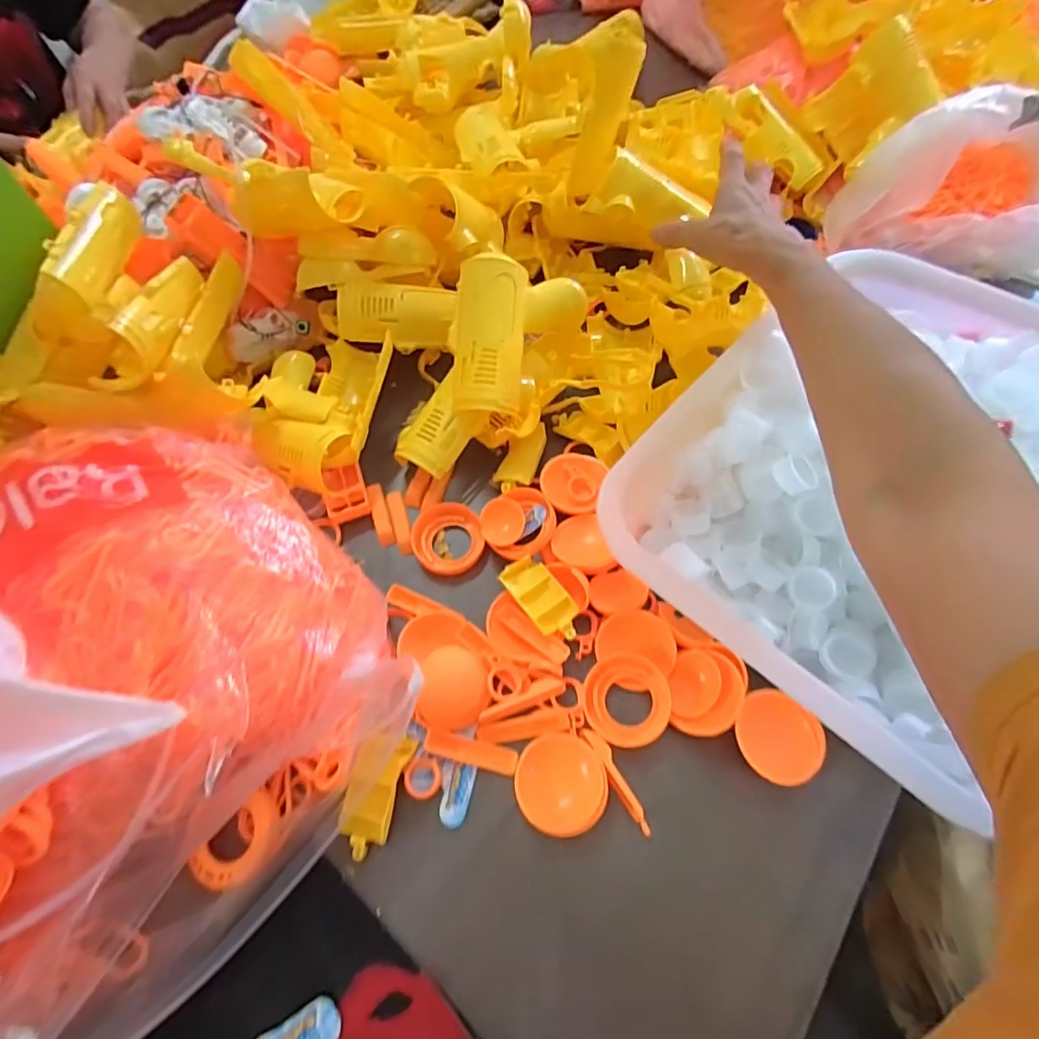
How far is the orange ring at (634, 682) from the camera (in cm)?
36.2
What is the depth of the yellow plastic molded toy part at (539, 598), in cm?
39.1
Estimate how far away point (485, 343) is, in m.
0.414
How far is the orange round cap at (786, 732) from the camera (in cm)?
33.9
